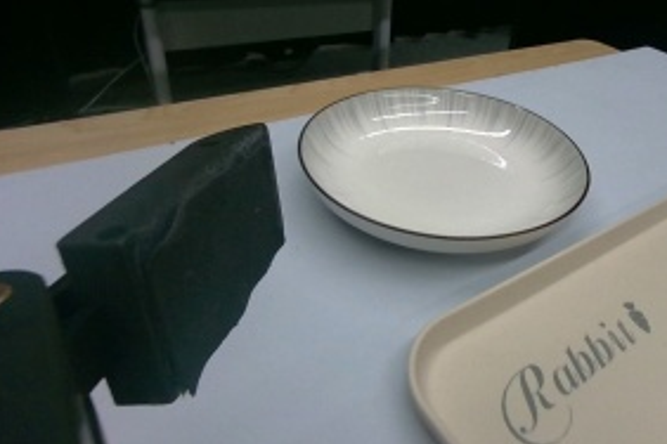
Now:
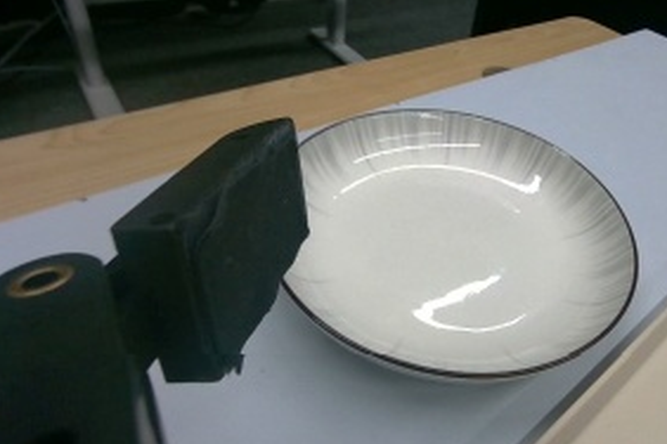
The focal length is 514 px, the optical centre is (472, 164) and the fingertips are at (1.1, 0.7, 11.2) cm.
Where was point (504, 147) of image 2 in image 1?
[496, 117]
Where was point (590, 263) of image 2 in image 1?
[556, 195]
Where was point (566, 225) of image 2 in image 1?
[541, 172]
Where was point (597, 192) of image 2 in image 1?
[566, 145]
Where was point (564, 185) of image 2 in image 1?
[541, 143]
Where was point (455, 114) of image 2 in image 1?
[456, 92]
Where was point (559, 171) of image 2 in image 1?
[538, 132]
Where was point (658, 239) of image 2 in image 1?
[626, 190]
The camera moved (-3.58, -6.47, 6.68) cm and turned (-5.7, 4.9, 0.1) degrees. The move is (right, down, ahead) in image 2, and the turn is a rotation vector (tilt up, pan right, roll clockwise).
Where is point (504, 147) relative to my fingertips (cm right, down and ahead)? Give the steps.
Same point in image 1: (496, 117)
Lens distortion: small
With the camera's turn undone = (496, 117) rotated by (5.7, -4.9, -0.1) degrees = (452, 65)
Disparity in y = 65 − 147 = -82 px
Pixels from centre = 65 − 164 = -99 px
Depth = (focal length × move down − pixels from centre × move ahead) / disparity = (514 × (-6.47) − (-99) × 6.68) / (-82) = (-3325.58 − (-661.32)) / (-82) = -2664.26 / (-82) = 32.5 cm
Right of the camera = (x − centre x) × depth / focal length = (504 − 472) × 32.5 / 514 = 2.0 cm
Down from the camera = (y − centre y) × depth / focal length = (147 − 164) × 32.5 / 514 = -1.1 cm
Offset = (right, down, depth) − fingertips = (2.0, -1.1, 32.5) − (1.1, 0.7, 11.2) = (0.9, -1.8, 21.3) cm
Between the fingers? no
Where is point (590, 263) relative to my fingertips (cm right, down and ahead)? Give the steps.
Same point in image 1: (556, 195)
Lens distortion: small
With the camera's turn undone = (556, 195) rotated by (5.7, -4.9, -0.1) degrees = (511, 144)
Disparity in y = 144 − 263 = -119 px
Pixels from centre = 144 − 164 = -20 px
Depth = (focal length × move down − pixels from centre × move ahead) / disparity = (514 × (-6.47) − (-20) × 6.68) / (-119) = (-3325.58 − (-133.6)) / (-119) = -3191.98 / (-119) = 26.8 cm
Right of the camera = (x − centre x) × depth / focal length = (590 − 472) × 26.8 / 514 = 6.2 cm
Down from the camera = (y − centre y) × depth / focal length = (263 − 164) × 26.8 / 514 = 5.2 cm
Offset = (right, down, depth) − fingertips = (6.2, 5.2, 26.8) − (1.1, 0.7, 11.2) = (5.1, 4.5, 15.6) cm
Between the fingers? no
